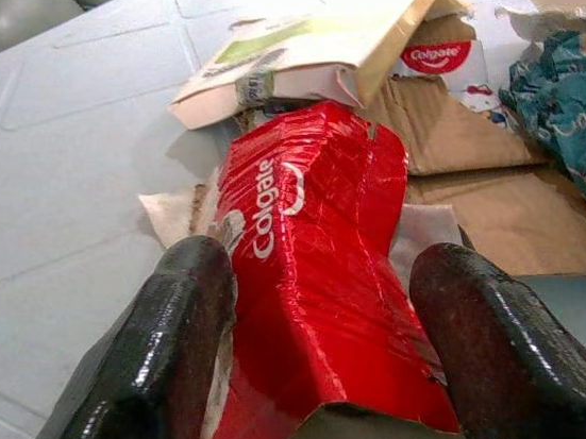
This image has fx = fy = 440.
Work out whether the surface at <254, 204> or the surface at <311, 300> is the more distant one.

the surface at <254, 204>

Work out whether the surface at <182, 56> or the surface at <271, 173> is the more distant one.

the surface at <182, 56>

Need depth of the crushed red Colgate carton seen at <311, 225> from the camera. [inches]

4.3 inches

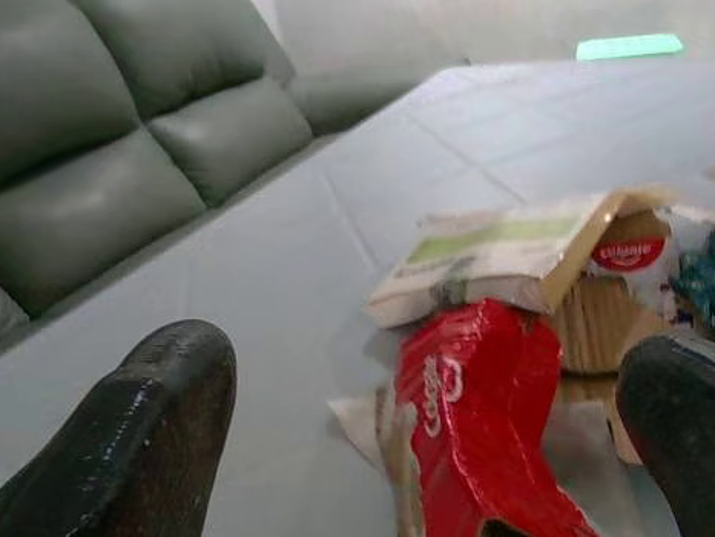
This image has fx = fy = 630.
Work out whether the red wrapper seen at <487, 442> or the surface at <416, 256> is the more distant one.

the surface at <416, 256>

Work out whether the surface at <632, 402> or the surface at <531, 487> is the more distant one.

the surface at <531, 487>

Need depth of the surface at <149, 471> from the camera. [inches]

2.6 inches

